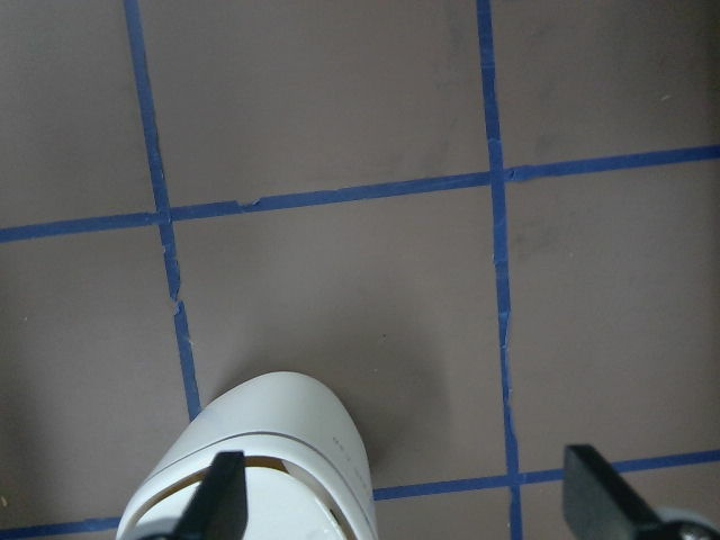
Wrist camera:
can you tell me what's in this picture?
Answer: a rounded white object sits on a grey-brown surface marked with a grid of blue lines, with dark gripper fingertips showing at the bottom edge.
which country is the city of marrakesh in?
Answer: morocco
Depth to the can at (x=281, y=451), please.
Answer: Around 26.2 cm.
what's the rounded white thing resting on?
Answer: a grey-brown surface with blue lines
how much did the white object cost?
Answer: can't tell from the photo
